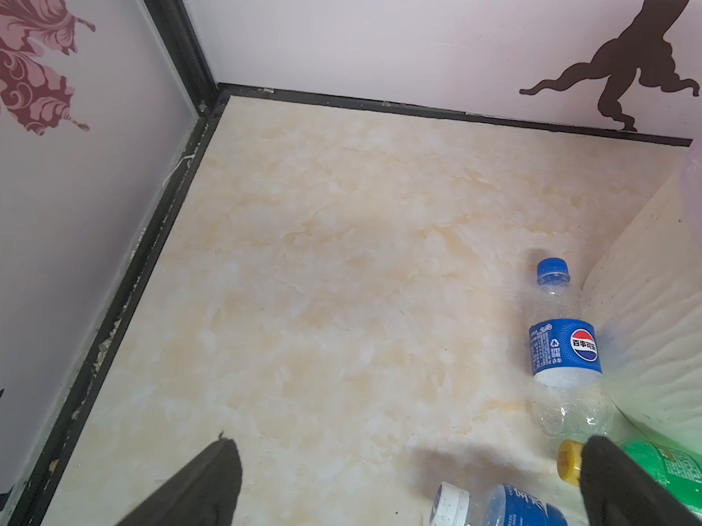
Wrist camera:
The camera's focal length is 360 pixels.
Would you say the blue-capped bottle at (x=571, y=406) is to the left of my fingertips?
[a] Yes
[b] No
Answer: b
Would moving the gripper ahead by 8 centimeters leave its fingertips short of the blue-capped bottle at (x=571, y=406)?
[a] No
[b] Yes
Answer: b
